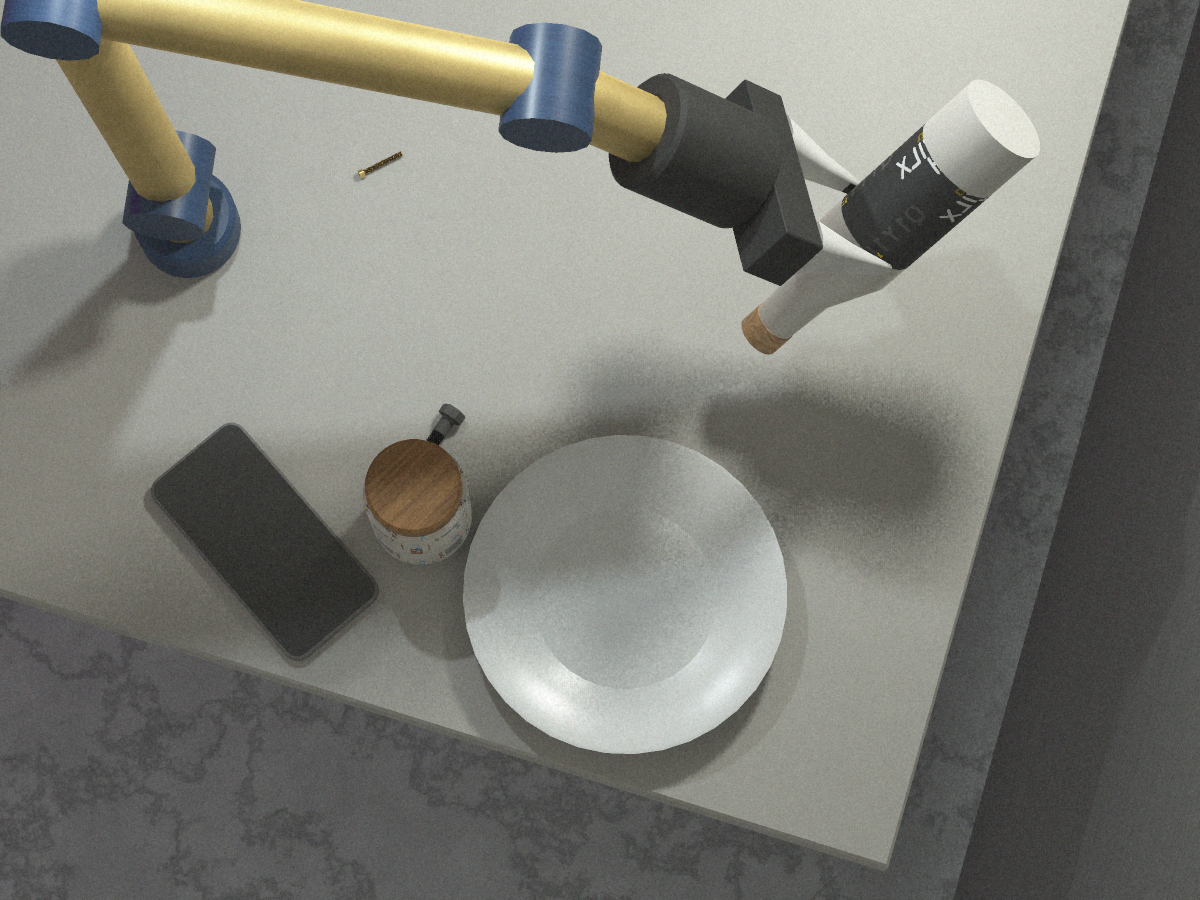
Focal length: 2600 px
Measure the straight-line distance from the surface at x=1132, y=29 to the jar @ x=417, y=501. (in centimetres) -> 137
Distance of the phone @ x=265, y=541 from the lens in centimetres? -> 173
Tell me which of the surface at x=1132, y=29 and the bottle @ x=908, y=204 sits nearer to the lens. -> bottle @ x=908, y=204
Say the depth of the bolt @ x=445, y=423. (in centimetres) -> 175
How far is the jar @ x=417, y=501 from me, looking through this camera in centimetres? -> 165
